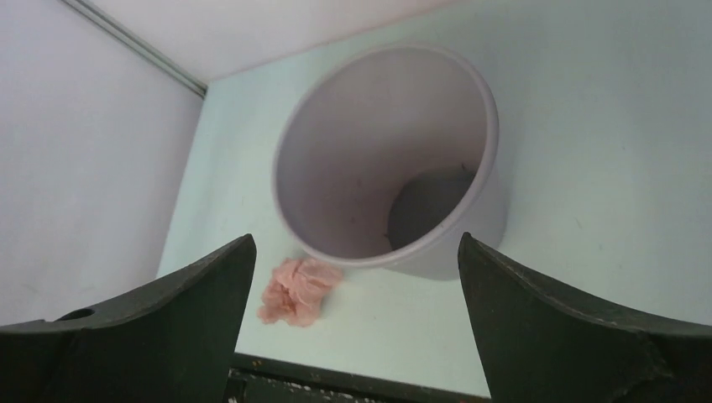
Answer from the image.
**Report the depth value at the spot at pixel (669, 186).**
The camera is 454 mm from the spot at pixel (669, 186).

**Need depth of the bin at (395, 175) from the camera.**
610 mm or so.

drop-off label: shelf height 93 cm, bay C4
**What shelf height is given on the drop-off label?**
The label gives a shelf height of 93 cm.

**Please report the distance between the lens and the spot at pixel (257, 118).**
Roughly 895 mm.

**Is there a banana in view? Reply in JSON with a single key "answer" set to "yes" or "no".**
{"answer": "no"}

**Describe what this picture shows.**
A pale round bin with something dark inside stands on a light surface next to a crumpled pink piece of material, with two dark gripper fingers in the foreground.

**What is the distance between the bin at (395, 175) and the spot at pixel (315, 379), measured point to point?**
365 mm or so.

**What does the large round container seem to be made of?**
It seems to be made of smooth plastic.

